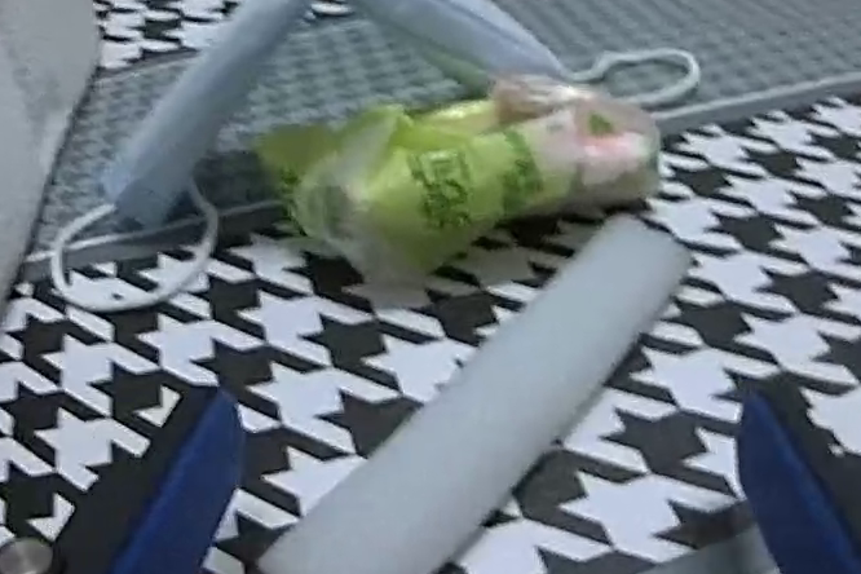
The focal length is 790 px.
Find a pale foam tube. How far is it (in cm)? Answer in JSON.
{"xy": [374, 539], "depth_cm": 11.3}
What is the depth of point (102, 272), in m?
0.183
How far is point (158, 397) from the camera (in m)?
0.151
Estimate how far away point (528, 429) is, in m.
0.133
